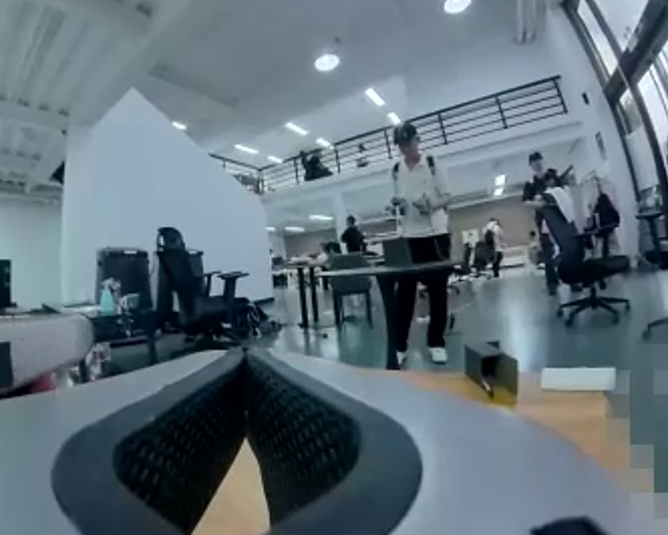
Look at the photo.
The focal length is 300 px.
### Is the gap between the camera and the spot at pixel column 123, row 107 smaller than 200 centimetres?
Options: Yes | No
No

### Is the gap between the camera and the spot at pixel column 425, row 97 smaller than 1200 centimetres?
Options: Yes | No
Yes

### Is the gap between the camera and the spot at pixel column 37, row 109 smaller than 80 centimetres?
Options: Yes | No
No

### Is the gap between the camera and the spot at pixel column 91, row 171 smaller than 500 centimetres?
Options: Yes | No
Yes

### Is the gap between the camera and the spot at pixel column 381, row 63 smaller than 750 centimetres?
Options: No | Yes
Yes

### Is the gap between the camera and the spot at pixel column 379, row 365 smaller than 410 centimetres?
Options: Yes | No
Yes

